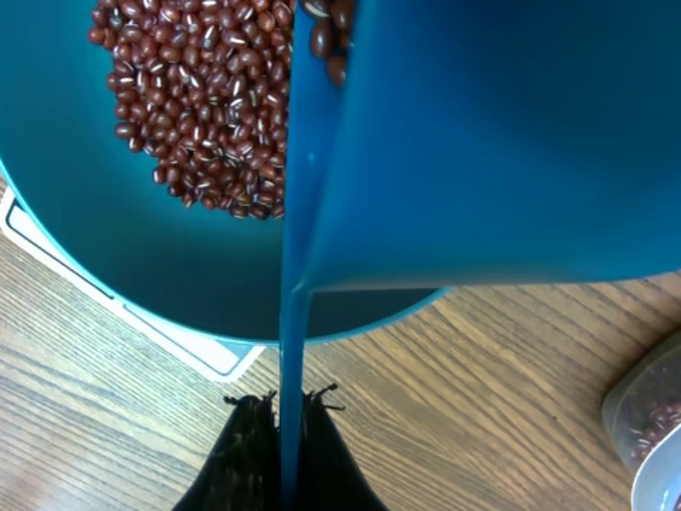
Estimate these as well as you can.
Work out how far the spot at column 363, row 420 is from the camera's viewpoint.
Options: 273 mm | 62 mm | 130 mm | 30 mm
273 mm
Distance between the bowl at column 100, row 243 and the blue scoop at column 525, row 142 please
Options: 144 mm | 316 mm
144 mm
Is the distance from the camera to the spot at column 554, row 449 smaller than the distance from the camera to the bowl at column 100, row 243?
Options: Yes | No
No
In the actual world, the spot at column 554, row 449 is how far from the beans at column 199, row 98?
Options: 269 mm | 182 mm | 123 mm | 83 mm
269 mm
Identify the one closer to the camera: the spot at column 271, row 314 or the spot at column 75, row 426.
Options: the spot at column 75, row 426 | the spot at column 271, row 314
the spot at column 271, row 314
